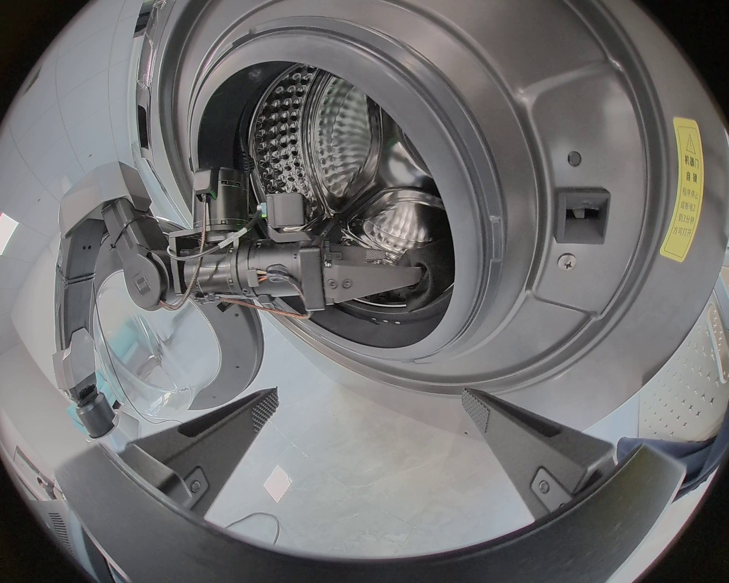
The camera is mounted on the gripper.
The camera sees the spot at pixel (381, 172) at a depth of 355 millimeters.
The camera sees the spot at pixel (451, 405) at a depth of 217 millimeters.
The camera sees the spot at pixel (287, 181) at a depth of 411 millimeters.
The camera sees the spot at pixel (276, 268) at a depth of 152 millimeters.
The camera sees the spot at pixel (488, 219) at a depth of 68 millimeters.
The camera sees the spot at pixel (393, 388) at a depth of 276 millimeters.
